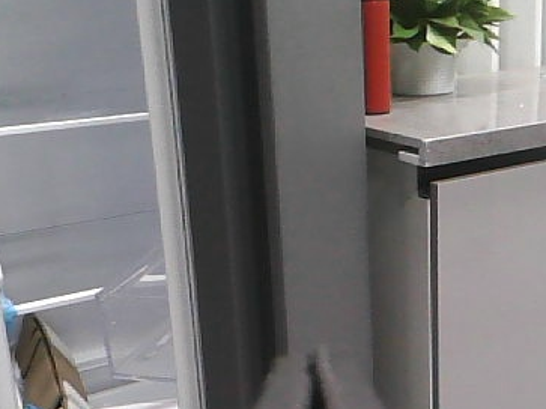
<question>distance from the surface at [515, 145] to the surface at [429, 160]?
(1) 0.08 m
(2) 0.16 m
(3) 0.32 m</question>
<answer>(2) 0.16 m</answer>
<question>Determine the distance from the surface at [507, 262] to the surface at [530, 202].
(1) 0.29 m
(2) 0.11 m
(3) 0.18 m</question>
<answer>(2) 0.11 m</answer>
<question>How far into the scene is the surface at [507, 262], counting from the camera?
(1) 1.27 m
(2) 2.80 m</question>
<answer>(1) 1.27 m</answer>
<question>From the surface at [524, 295], how far is the surface at [265, 369]?
(1) 0.86 m
(2) 1.84 m</question>
<answer>(1) 0.86 m</answer>
